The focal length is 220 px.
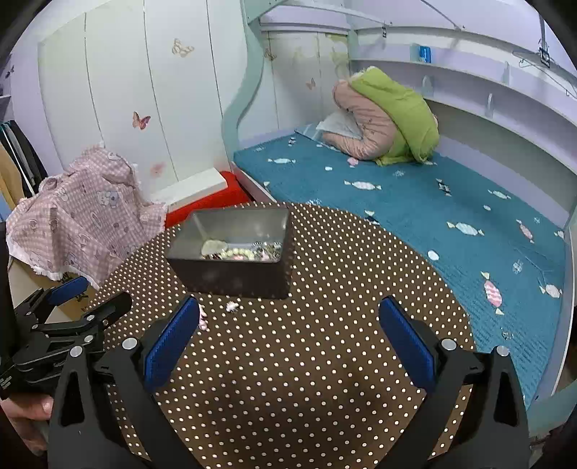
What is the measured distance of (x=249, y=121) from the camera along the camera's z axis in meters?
1.361

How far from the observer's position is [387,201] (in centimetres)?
85.0

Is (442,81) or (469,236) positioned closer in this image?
(469,236)

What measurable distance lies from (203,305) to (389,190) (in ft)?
2.970

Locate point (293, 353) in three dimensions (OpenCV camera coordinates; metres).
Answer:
(0.005, 0.120, 0.204)

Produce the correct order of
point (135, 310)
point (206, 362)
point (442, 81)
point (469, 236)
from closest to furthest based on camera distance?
point (206, 362) → point (135, 310) → point (469, 236) → point (442, 81)

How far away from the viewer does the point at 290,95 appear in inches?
54.41

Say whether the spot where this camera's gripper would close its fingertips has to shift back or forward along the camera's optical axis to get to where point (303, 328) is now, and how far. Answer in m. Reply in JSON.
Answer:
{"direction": "forward", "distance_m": 0.096}

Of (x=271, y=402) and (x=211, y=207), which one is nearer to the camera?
(x=271, y=402)

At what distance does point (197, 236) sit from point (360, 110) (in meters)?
1.133

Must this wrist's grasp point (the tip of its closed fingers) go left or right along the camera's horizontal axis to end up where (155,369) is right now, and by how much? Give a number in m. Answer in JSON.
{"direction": "left", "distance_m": 0.049}

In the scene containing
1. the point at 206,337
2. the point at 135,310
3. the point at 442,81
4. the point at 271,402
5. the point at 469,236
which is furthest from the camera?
the point at 442,81

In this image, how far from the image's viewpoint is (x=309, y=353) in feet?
0.662

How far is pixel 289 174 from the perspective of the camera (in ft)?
3.613

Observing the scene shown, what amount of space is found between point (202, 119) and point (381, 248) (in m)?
1.356

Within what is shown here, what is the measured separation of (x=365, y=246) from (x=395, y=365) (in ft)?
0.562

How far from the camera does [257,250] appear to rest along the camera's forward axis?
313 mm

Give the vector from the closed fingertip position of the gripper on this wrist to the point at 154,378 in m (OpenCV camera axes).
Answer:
(-0.048, 0.014, -0.073)

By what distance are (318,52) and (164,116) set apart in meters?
1.194

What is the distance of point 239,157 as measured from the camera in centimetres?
135.5

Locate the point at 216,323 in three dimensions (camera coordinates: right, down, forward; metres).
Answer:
(-0.083, 0.104, 0.238)

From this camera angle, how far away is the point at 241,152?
140.0 cm

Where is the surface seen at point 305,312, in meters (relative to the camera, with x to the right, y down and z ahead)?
(0.020, 0.087, 0.240)

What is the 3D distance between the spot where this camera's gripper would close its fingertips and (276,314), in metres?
0.126

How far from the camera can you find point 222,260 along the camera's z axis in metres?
0.220

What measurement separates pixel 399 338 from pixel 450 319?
18.7 centimetres
